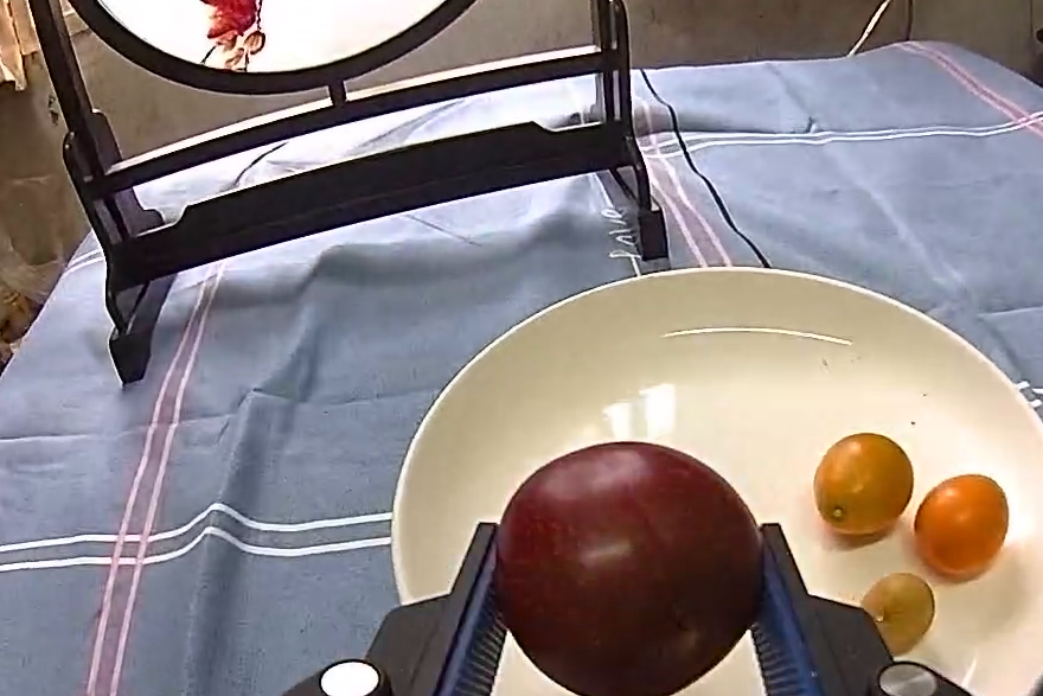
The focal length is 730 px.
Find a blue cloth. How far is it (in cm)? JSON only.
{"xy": [178, 540], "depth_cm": 27.9}
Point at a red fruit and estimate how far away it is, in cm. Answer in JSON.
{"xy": [626, 546], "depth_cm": 9.7}
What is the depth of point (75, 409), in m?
0.346
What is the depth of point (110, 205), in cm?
37.4
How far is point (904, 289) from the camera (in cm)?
39.1
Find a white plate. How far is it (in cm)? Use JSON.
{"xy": [744, 369], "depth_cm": 33.8}
